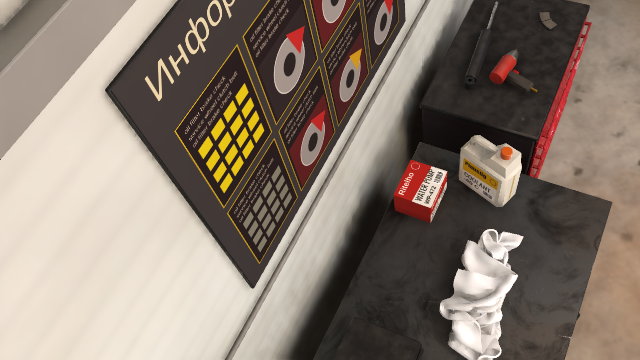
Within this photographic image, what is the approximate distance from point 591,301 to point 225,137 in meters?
2.155

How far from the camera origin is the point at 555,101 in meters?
2.333

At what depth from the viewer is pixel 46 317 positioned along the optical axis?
0.953 metres

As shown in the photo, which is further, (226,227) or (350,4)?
(350,4)

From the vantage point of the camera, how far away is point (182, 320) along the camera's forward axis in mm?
1360

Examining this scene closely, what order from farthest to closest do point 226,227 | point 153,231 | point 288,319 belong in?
point 288,319 → point 226,227 → point 153,231

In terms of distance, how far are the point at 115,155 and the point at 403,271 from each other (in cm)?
127.5

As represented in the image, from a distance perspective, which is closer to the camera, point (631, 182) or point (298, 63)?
point (298, 63)

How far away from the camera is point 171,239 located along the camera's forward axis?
1.209 meters

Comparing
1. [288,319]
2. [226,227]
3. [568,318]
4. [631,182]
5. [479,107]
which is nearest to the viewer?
[226,227]

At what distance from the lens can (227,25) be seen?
44.11 inches

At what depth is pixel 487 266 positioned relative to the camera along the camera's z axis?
188.2 cm

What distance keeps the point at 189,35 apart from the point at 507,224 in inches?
55.90

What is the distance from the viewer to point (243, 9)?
115.1 cm

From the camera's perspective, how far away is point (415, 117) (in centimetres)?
270.5

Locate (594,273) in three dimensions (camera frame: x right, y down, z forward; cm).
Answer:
(130.7, 44.5, 274.6)

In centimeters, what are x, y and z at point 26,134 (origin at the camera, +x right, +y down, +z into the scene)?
(-40.9, -6.3, 80.3)

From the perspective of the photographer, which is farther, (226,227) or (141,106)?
(226,227)

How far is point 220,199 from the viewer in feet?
4.302

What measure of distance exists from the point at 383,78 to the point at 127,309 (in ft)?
4.155

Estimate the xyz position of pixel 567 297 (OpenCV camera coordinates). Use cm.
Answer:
(80.8, 38.4, 188.3)

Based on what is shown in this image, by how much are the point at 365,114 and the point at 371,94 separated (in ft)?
0.297

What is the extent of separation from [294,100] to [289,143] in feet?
0.400
